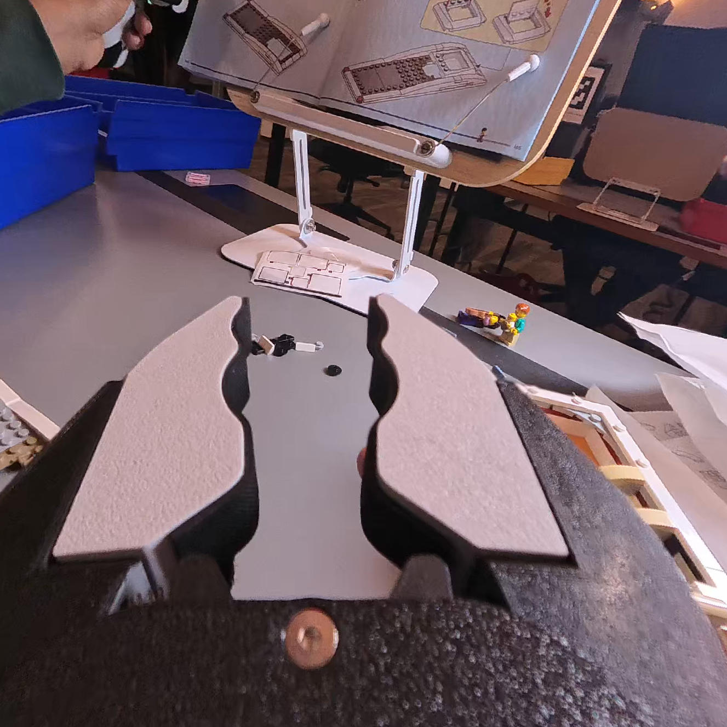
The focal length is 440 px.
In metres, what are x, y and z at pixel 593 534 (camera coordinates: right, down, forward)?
(0.032, 0.024, 0.071)

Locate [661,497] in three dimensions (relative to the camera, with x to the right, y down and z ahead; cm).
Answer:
(12.6, 5.6, 21.6)

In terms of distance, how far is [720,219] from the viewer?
1.431 metres

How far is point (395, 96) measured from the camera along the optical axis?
1.152 ft

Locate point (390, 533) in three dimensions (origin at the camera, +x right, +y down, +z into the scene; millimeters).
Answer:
(3, 27, 76)

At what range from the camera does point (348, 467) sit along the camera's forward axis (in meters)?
0.269

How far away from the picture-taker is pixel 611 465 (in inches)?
8.94

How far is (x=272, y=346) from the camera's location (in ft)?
1.099

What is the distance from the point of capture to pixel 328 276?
1.504 feet

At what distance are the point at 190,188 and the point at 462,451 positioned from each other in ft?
2.212

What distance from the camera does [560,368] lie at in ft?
1.450

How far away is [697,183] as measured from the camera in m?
1.398

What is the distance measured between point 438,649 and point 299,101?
17.31 inches

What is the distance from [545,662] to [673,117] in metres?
1.716

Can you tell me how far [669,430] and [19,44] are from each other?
57.6 centimetres

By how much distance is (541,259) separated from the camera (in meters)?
3.411

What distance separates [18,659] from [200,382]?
5.1 cm
